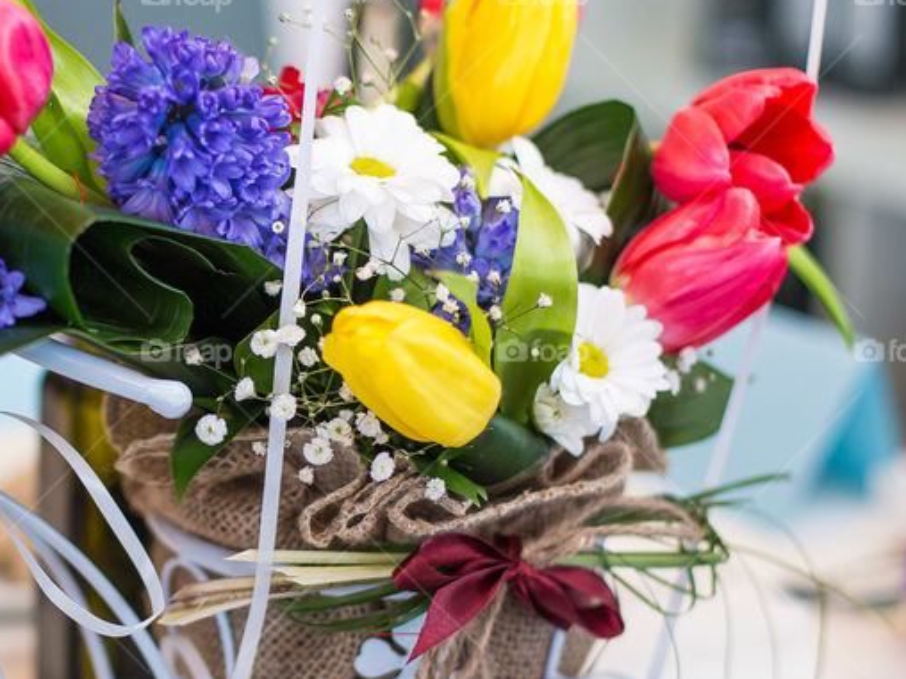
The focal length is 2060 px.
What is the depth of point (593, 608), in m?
0.660
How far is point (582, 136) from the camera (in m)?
0.718
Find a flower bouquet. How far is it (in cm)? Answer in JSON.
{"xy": [173, 269], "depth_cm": 62.8}
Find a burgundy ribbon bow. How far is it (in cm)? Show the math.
Position in the image: (485, 572)
Edges: (393, 576), (619, 605)
Size in the image = √((619 - 393)² + (605 - 576)²) = 228 px
Real size ≈ 7.1 cm
Depth = focal length · real size / size in the image = 2060 · 7.1 / 228 = 64.1 cm
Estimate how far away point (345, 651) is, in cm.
67.3
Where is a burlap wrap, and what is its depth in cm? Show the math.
Position in the image: (371, 521)
Edges: (131, 499), (698, 537)
Size in the image = √((698 - 131)² + (537 - 499)²) = 568 px
Real size ≈ 18.4 cm
Depth = focal length · real size / size in the image = 2060 · 18.4 / 568 = 66.7 cm
